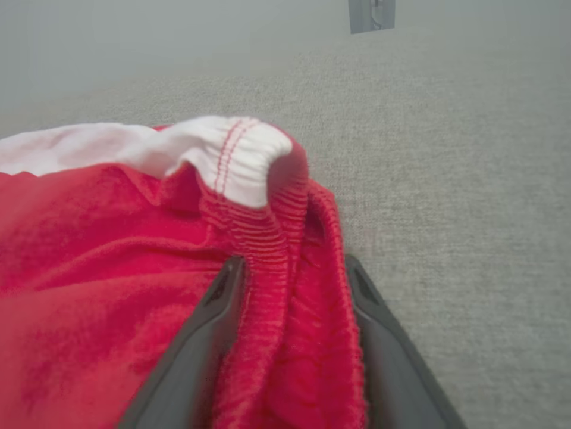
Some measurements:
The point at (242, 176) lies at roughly 0.09 meters from the camera.
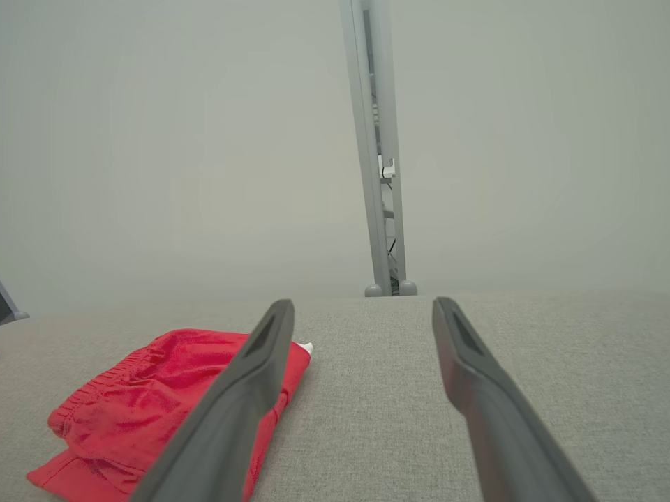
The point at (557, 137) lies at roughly 0.59 meters from the camera.
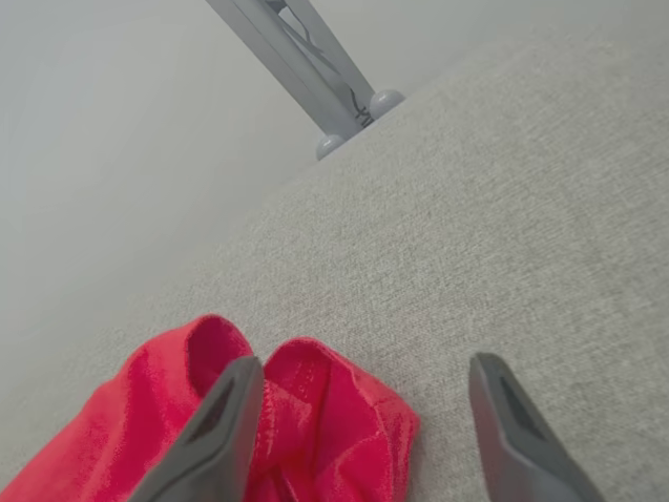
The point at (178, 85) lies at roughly 0.56 meters from the camera.
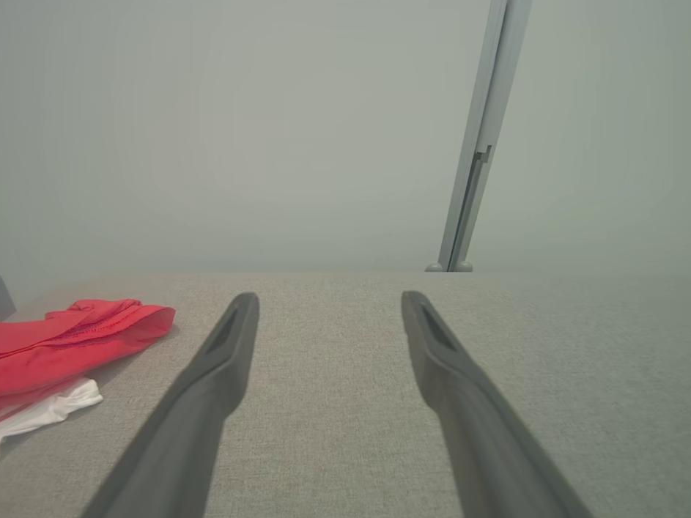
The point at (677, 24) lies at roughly 0.66 meters from the camera.
